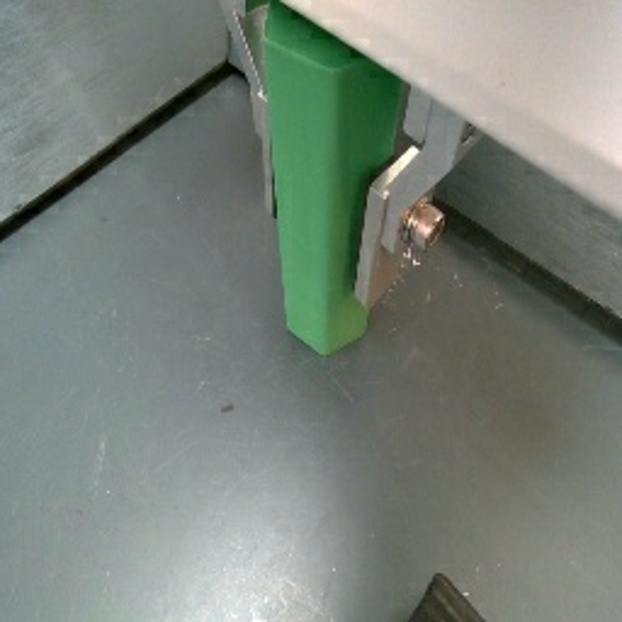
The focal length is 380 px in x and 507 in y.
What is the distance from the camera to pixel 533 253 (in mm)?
170

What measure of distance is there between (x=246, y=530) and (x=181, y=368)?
0.207 feet

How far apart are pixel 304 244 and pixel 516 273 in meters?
0.113

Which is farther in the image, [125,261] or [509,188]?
[125,261]

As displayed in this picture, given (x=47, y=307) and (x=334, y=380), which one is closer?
(x=334, y=380)

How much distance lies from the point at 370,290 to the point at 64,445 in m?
0.135

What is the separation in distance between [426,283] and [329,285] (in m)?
0.067

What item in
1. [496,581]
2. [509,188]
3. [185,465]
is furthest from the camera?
[509,188]

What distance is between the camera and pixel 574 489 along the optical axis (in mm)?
137

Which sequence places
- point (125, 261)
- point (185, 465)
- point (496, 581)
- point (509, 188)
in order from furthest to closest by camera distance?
point (125, 261) > point (509, 188) > point (185, 465) > point (496, 581)

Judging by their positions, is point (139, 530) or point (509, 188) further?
point (509, 188)

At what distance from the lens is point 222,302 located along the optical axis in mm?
187

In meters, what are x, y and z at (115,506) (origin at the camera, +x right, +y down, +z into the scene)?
(-0.072, 0.056, 0.145)

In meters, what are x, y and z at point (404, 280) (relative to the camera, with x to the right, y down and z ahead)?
(0.049, -0.012, 0.185)

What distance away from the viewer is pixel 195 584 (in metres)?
0.131

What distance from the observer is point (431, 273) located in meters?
0.186

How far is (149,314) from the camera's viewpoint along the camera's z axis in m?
0.186

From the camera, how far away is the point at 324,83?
9.5 cm

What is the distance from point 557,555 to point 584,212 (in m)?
0.105

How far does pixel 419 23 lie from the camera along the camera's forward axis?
0.223 ft

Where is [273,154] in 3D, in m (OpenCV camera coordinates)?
(-0.010, -0.038, 0.121)

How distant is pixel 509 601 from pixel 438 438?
0.045 m

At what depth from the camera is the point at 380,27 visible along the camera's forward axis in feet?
0.237
